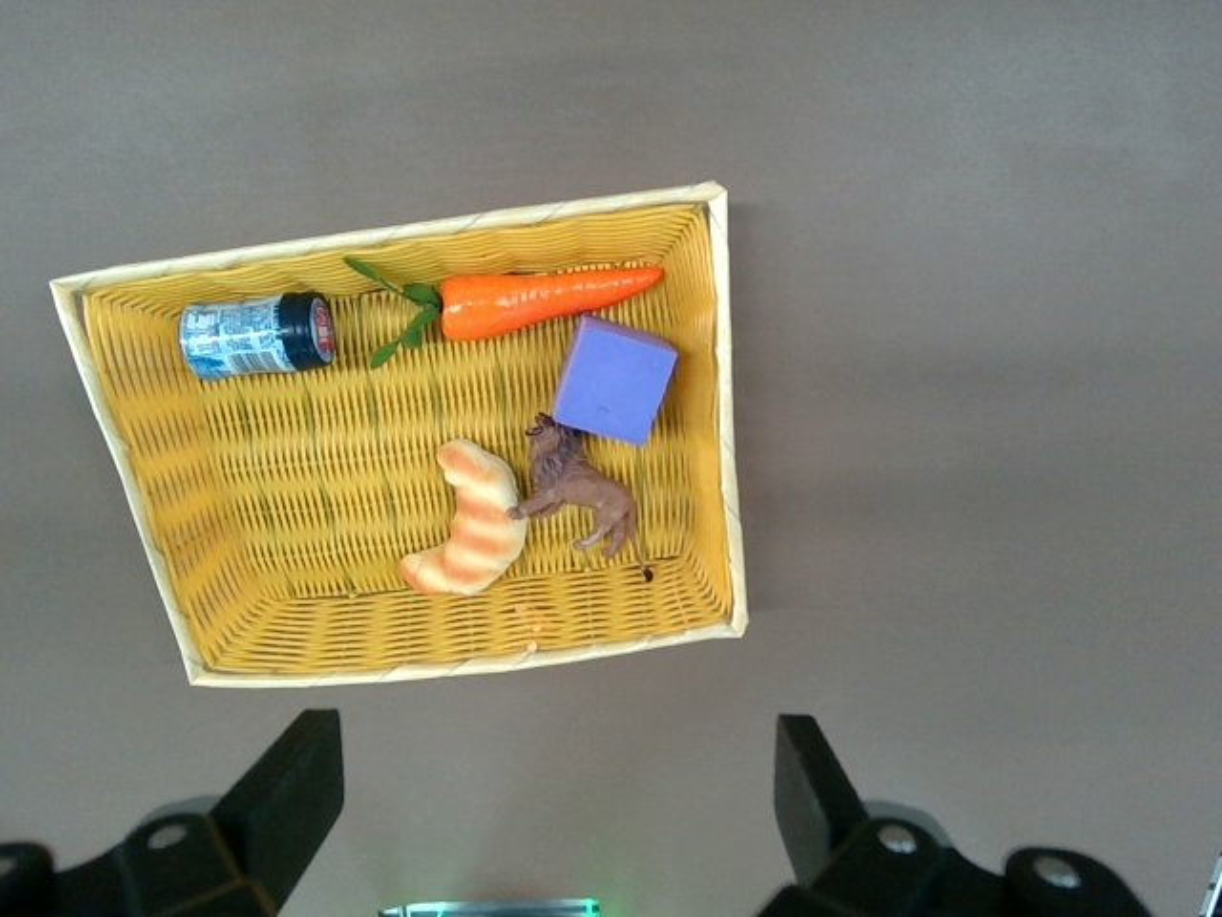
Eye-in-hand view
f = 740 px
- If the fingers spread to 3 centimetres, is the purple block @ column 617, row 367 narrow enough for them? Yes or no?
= No.
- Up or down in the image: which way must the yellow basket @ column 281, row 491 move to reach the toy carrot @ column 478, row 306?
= up
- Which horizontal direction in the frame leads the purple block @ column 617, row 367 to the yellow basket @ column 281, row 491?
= left
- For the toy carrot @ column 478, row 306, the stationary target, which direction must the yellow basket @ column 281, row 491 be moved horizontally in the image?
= right
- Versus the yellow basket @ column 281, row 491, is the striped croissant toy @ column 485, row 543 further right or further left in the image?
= right
